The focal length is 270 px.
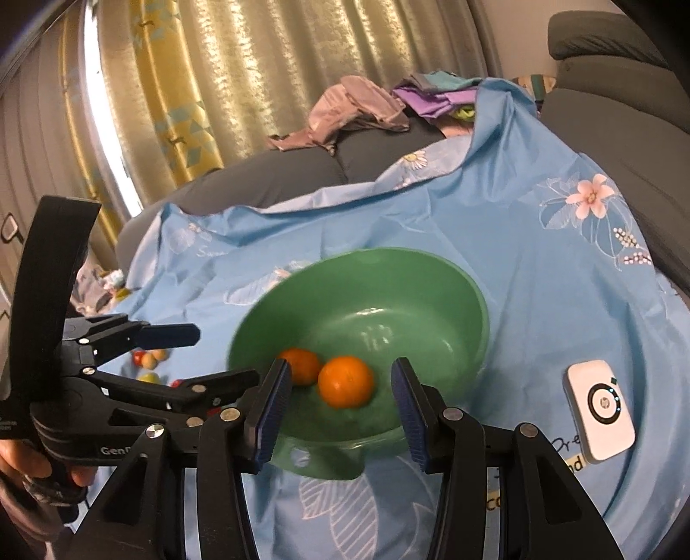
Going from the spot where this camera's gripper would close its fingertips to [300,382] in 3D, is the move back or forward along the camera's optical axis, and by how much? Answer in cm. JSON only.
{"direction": "forward", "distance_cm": 10.2}

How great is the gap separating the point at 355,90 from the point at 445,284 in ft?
1.874

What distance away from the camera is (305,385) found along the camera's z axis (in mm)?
236

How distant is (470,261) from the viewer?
1.134 feet

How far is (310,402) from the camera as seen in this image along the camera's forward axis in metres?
0.225

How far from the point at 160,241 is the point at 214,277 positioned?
0.293m

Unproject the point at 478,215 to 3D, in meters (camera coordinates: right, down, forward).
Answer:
(0.263, -0.157, 0.455)

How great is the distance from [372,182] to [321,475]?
1.818 ft

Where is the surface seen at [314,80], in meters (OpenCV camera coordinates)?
(-0.119, -0.863, 0.804)

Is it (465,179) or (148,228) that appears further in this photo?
(148,228)

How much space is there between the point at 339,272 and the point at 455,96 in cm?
52.6

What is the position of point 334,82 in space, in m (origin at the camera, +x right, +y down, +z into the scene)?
(-0.037, -0.878, 0.835)

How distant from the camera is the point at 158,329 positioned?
0.537 feet

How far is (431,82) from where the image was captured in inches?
18.03

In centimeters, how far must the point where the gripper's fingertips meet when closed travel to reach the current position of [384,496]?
11.1

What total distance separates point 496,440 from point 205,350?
368 millimetres

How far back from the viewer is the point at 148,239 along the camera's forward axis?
59.3cm

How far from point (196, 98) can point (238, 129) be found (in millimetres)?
279

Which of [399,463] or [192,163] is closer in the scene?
[399,463]

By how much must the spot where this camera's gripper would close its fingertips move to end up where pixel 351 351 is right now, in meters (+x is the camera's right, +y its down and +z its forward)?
(0.007, 0.020, 0.136)

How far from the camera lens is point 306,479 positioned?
0.556ft

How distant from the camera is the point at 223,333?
0.354 meters

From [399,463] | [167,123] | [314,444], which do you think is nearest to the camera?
[314,444]

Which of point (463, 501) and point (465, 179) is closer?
point (463, 501)

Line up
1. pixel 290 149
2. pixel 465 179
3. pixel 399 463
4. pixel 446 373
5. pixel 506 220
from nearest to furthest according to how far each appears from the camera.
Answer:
1. pixel 399 463
2. pixel 446 373
3. pixel 506 220
4. pixel 465 179
5. pixel 290 149

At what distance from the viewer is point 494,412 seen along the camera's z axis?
0.574 feet

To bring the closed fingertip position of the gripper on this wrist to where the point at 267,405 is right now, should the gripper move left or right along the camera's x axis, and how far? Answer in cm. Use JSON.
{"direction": "left", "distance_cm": 2.7}
